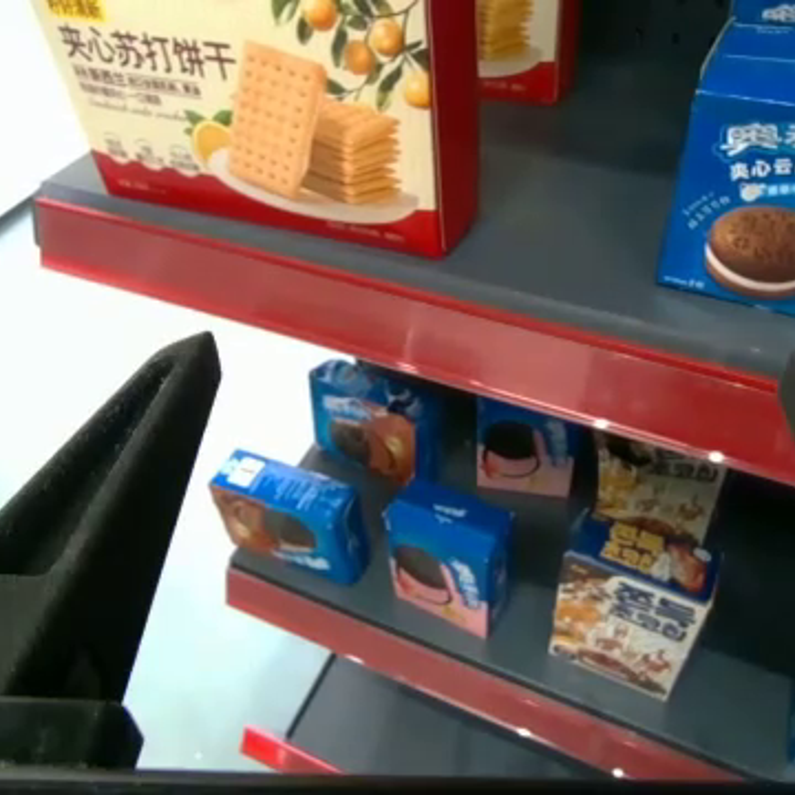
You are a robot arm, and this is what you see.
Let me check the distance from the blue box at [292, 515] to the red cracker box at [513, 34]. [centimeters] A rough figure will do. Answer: approx 42 cm
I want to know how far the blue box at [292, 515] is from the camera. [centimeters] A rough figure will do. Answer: I'd estimate 64 cm.
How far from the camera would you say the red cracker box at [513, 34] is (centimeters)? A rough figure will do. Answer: The depth is 44 cm.
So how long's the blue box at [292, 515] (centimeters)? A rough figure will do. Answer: Maybe 15 cm.
